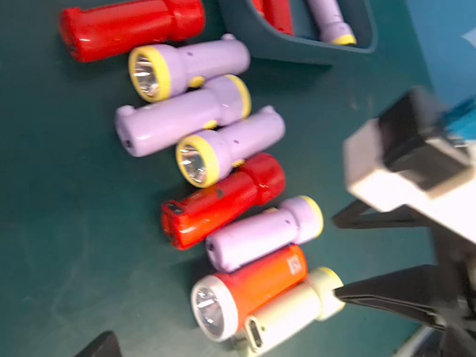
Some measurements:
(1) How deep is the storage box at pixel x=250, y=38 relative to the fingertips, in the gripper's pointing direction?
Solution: About 31.1 cm along the axis.
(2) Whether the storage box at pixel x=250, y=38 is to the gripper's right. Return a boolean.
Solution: false
